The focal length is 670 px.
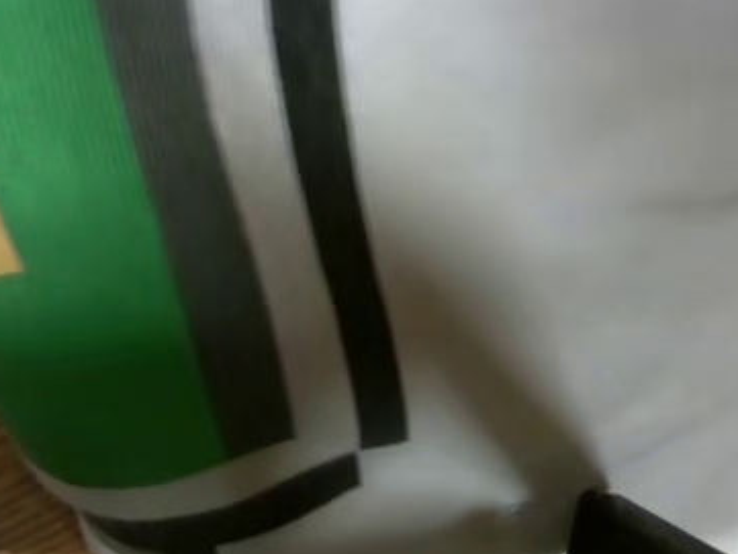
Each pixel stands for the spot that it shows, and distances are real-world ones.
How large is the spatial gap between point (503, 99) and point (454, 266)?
0.019 metres

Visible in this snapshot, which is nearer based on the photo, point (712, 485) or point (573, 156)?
point (573, 156)

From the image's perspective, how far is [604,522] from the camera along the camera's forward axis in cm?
9.0

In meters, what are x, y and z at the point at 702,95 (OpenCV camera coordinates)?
(0.039, -0.021, 0.083)

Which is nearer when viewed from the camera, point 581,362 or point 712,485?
point 581,362

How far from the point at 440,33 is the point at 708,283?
0.052 metres

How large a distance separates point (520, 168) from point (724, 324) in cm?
4.3

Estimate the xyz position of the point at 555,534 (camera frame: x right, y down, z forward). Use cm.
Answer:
(2.7, 3.8, 10.2)

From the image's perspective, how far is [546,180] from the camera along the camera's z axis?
7.9 cm

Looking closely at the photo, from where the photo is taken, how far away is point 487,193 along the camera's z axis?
7.7 centimetres

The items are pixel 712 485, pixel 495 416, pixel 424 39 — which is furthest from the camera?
pixel 712 485

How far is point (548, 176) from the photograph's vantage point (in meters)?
0.079

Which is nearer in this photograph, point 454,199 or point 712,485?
point 454,199

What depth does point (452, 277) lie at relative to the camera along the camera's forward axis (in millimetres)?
80

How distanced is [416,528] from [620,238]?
4.6cm

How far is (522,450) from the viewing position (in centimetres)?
9.3

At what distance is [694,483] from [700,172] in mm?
52

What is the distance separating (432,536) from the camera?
3.65 inches

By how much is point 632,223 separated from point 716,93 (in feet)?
0.058

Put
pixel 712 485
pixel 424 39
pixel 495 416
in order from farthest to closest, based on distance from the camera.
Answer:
pixel 712 485 > pixel 495 416 > pixel 424 39

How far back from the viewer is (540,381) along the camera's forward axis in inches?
3.53

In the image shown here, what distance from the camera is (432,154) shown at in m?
0.073

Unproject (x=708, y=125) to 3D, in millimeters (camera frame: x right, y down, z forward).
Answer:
(40, -18, 84)
